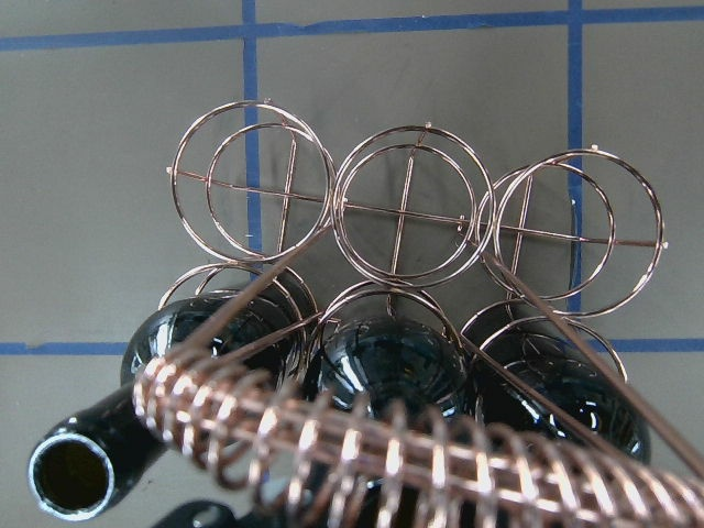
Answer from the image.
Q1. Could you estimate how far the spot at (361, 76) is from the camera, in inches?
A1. about 14.7 inches

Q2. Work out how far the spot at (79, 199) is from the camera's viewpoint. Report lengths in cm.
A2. about 39.5 centimetres

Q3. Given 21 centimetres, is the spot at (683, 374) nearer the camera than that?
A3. no

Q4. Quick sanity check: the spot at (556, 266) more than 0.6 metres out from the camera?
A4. no

